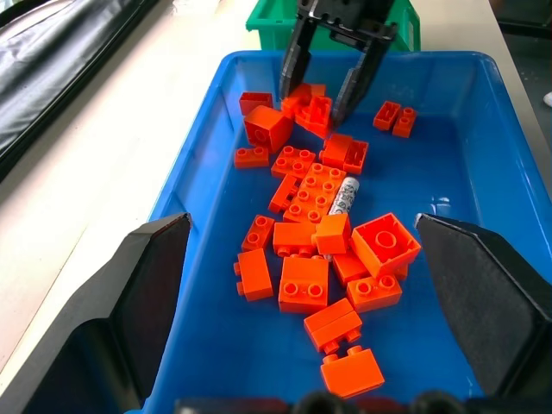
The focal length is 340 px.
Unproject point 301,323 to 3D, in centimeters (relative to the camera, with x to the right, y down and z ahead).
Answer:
(1.7, 7.0, 21.0)

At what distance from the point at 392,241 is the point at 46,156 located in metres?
0.317

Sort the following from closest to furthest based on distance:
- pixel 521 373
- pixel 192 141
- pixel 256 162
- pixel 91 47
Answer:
pixel 521 373, pixel 192 141, pixel 256 162, pixel 91 47

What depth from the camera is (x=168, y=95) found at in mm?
367

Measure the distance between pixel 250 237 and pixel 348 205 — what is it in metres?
0.073

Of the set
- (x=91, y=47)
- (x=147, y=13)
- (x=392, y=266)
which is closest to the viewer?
(x=392, y=266)

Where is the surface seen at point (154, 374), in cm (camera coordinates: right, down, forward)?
(-2.6, 3.6, 7.4)

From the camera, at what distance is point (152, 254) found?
73 mm

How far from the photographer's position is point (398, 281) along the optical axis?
22.2 cm

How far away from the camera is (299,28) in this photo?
255 millimetres

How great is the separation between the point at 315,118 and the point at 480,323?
0.213 metres

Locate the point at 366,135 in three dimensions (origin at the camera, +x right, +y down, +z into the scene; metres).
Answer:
(0.081, -0.067, 0.300)

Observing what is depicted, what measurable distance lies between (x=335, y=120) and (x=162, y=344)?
0.221m

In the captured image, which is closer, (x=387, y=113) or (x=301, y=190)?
(x=301, y=190)

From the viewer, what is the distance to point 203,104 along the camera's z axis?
0.259 meters

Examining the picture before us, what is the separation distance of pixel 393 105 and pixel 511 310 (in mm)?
273

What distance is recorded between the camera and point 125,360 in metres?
0.064

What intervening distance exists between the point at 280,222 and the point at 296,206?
1.7cm

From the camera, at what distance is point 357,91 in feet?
0.820

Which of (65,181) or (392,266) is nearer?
(392,266)

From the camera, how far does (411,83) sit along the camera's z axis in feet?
0.965

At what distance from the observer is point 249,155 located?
28.9 cm

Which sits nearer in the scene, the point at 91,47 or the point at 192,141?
the point at 192,141
